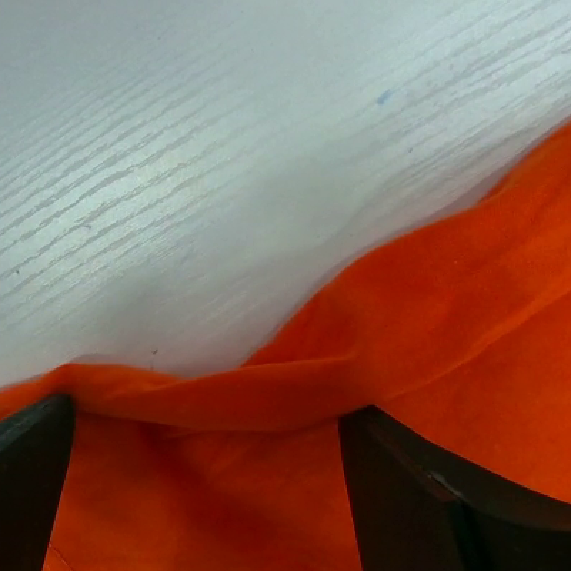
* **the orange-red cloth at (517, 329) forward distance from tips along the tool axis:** 14mm
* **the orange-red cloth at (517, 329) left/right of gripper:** right
